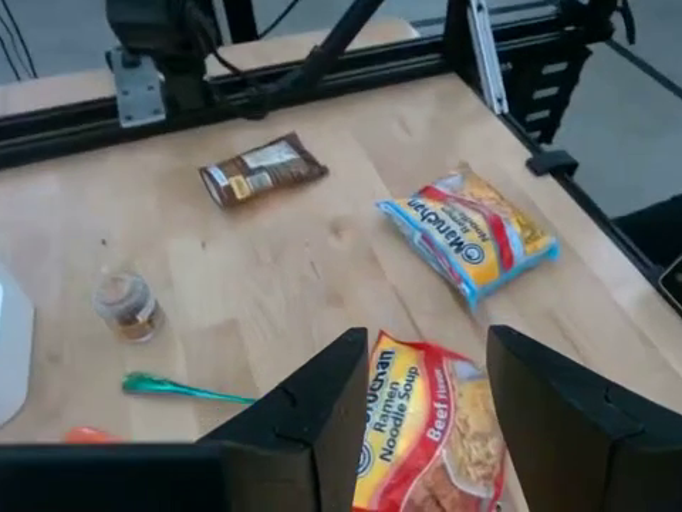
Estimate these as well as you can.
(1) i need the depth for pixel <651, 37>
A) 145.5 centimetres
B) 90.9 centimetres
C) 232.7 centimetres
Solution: C
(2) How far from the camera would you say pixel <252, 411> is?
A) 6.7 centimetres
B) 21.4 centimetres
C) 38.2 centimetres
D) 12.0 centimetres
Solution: A
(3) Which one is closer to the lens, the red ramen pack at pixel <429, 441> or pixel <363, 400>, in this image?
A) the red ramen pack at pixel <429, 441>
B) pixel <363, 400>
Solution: B
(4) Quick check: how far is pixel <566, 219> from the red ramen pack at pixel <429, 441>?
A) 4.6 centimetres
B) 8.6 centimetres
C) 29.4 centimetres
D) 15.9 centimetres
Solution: C
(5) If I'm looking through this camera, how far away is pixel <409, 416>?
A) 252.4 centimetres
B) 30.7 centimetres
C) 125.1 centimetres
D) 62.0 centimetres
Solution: B
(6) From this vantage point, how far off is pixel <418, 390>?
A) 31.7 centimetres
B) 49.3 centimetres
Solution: A
